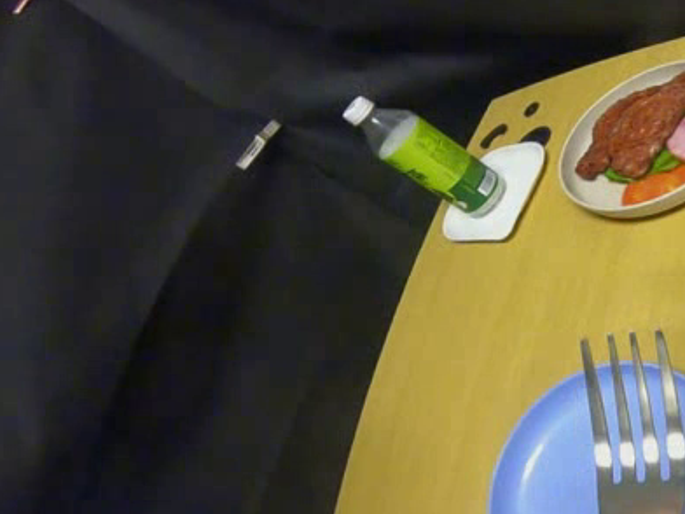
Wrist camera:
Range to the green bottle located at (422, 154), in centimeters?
about 62.0 cm

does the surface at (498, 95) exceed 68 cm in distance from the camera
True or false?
true

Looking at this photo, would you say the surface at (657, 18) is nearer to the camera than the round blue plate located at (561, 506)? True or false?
false

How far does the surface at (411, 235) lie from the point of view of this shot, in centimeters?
about 113.6 cm

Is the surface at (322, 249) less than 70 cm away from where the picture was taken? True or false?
false

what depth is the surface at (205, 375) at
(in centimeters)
about 101.8 cm

